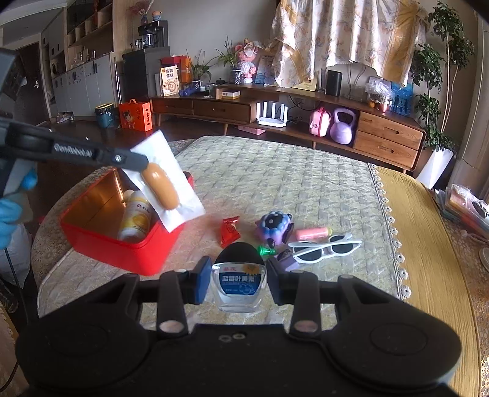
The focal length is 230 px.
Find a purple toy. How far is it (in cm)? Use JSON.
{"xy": [273, 226], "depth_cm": 31.3}
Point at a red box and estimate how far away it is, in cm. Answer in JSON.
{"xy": [122, 245], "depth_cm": 25.5}
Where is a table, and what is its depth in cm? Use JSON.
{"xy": [428, 244], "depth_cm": 33.1}
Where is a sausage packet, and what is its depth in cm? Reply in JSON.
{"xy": [165, 183], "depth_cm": 22.7}
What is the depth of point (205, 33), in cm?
175.5
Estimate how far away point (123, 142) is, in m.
2.004
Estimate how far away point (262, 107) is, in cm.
179.9
